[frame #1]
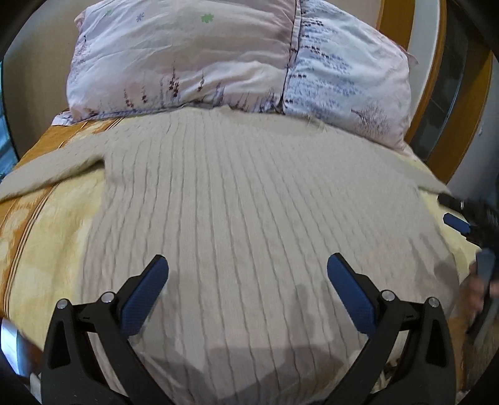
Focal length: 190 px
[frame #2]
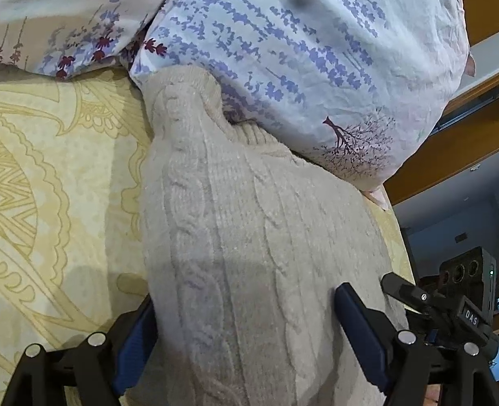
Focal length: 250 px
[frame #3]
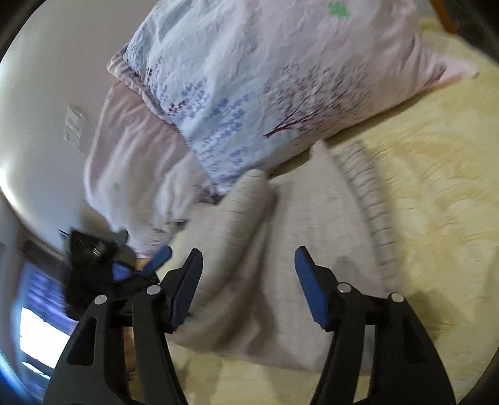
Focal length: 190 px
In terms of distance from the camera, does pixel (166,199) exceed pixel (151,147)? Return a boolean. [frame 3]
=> true
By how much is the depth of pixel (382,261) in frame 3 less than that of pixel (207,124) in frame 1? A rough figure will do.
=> 20 cm
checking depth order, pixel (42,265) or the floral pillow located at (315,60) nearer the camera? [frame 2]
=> pixel (42,265)
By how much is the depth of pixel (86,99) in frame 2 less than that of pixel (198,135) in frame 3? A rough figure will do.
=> 13 cm
